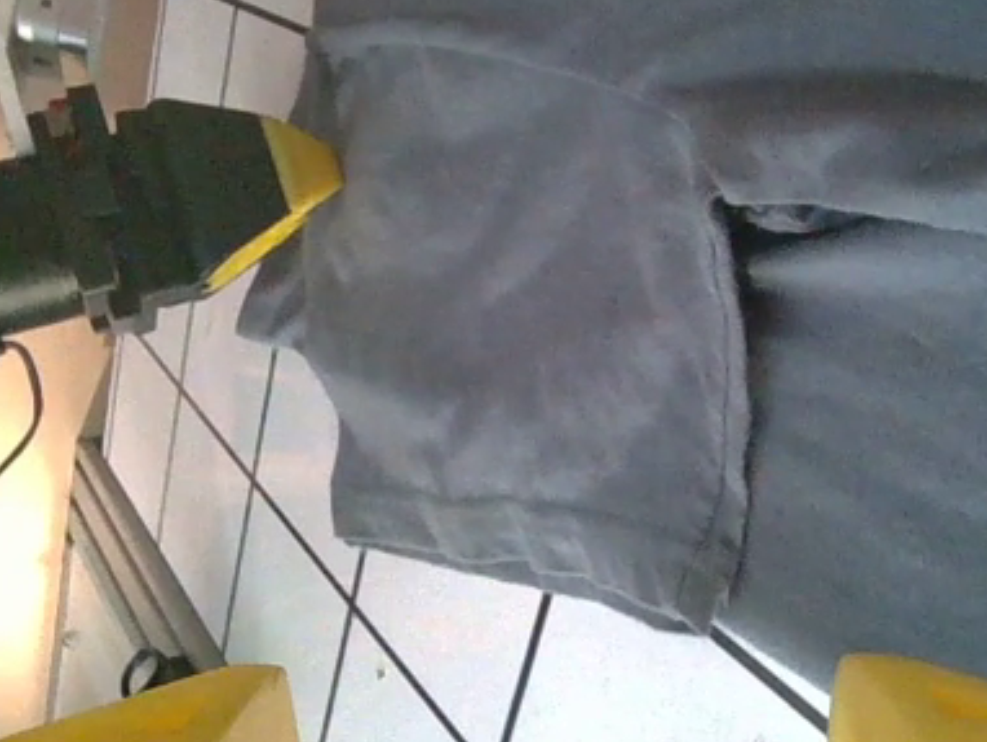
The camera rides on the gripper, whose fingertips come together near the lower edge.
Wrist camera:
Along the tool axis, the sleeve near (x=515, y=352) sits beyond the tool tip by 20.7 centimeters.
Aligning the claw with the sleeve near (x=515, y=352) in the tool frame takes 1.0 centimeters to the left and 7.0 centimeters down.
